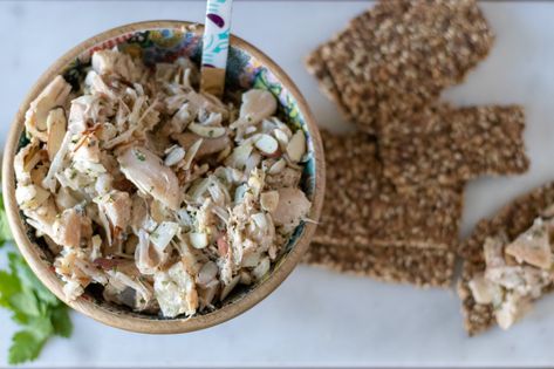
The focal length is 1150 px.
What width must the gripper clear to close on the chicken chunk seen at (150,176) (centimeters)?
1.4 cm

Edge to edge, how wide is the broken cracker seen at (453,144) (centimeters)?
3.9 cm

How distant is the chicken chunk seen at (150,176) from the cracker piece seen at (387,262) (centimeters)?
15.8 cm

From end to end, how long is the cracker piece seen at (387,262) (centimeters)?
7.4 cm

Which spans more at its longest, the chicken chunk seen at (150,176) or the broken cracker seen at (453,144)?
the broken cracker

